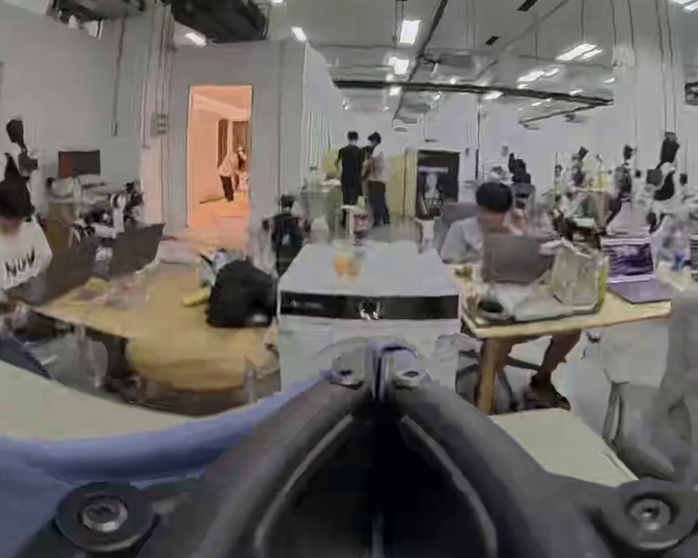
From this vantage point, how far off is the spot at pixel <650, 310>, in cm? 120.4
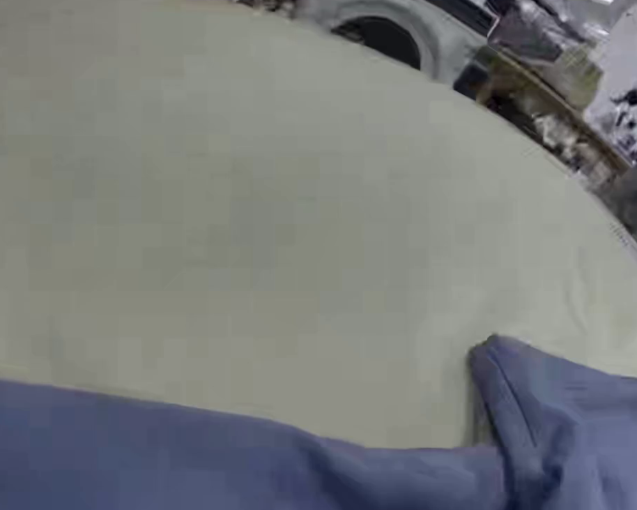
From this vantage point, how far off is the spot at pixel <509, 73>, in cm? 124.2
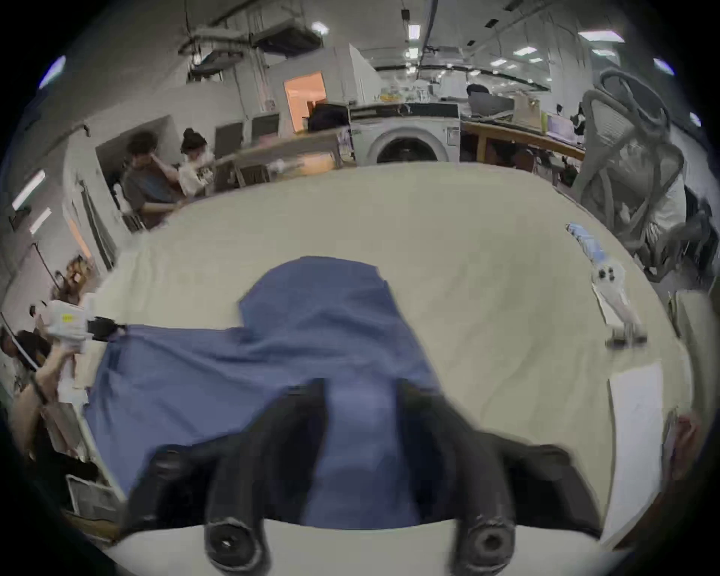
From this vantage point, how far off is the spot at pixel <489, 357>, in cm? 18.3
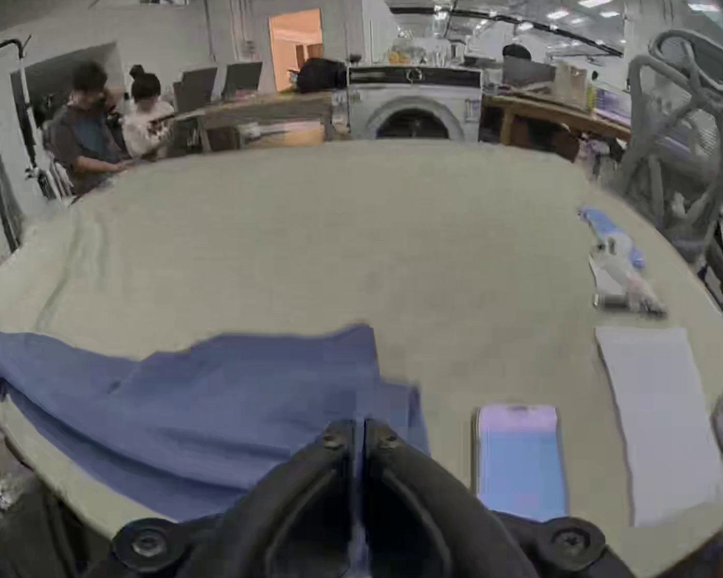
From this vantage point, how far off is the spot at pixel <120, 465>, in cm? 14.7
